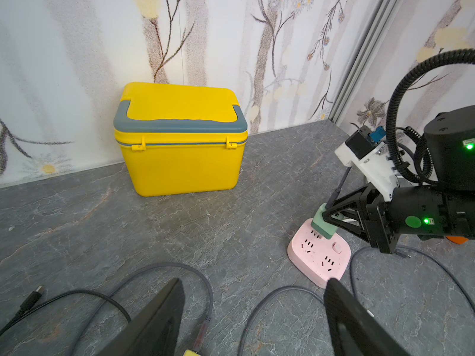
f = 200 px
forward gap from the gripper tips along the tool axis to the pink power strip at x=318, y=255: 19.1 centimeters.
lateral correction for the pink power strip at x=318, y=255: Right.
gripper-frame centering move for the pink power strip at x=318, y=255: Right by 11.8 centimeters; down by 18.6 centimeters.
